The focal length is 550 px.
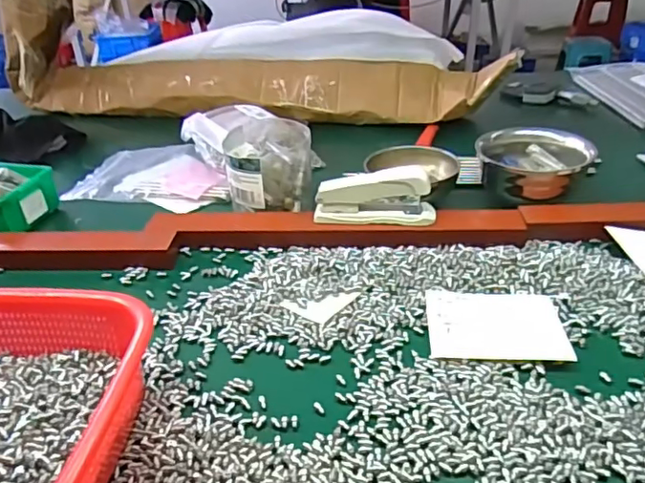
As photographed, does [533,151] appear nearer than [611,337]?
No

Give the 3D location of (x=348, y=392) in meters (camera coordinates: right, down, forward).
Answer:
(0.020, 0.115, 0.409)

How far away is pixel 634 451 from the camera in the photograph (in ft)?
1.14

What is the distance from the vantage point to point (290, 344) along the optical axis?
46.1 cm

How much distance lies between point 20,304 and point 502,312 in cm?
39.1

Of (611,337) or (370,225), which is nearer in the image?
(611,337)

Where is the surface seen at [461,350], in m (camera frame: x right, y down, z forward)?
(0.111, 0.088, 0.438)

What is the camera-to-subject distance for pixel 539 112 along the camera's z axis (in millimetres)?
974

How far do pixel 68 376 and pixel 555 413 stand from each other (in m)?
0.35

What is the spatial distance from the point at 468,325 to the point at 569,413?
11.1 centimetres

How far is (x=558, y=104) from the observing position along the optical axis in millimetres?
955

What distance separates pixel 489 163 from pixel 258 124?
30.0cm

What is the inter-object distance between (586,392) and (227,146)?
45.4cm

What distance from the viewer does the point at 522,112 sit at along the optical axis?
0.99 meters

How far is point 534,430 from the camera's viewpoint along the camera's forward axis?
365 millimetres

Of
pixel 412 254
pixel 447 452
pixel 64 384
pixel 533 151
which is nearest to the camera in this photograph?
pixel 447 452

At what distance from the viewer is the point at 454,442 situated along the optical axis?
1.189 ft

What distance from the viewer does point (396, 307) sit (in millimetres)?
495

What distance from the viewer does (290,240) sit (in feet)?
1.97

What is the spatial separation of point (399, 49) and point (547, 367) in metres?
0.60

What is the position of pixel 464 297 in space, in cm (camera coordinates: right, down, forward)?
(13.0, 5.2, 50.0)

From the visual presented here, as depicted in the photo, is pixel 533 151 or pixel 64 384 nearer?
pixel 64 384

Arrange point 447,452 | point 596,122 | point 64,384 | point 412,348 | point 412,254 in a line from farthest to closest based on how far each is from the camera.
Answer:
point 596,122, point 412,254, point 412,348, point 64,384, point 447,452
